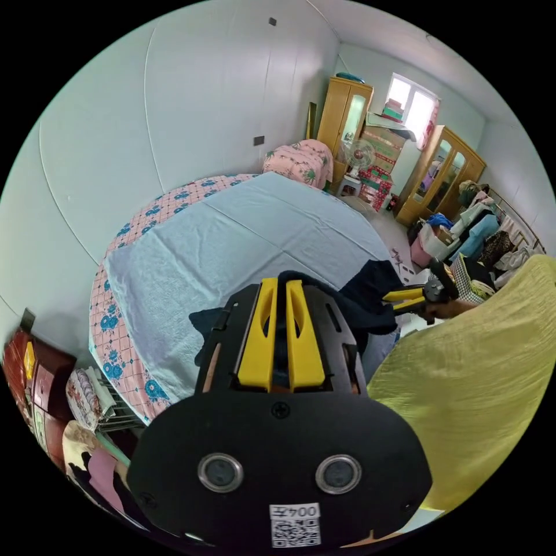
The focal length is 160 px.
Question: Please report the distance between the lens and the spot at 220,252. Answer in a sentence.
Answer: The range from the camera to the spot at 220,252 is 57.2 centimeters.

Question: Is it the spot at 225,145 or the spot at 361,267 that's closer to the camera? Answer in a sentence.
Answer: Checking the spot at 225,145 against the spot at 361,267, the one with less depth is the spot at 361,267.

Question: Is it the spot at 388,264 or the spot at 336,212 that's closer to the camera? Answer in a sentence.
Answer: Between the spot at 388,264 and the spot at 336,212, the one more in the foreground is the spot at 388,264.

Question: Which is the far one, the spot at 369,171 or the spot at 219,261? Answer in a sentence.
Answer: Comparing the spot at 369,171 with the spot at 219,261, the object at greater depth is the spot at 369,171.

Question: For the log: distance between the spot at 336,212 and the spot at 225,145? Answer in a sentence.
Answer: The estimated distance from the spot at 225,145 to the spot at 336,212 is 104.6 centimeters.

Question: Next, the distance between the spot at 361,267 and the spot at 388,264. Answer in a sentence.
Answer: The 3D distance between the spot at 361,267 and the spot at 388,264 comes to 13.7 centimeters.

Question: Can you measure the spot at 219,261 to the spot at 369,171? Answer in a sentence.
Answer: The real-world distance between the spot at 219,261 and the spot at 369,171 is approximately 285.0 centimeters.

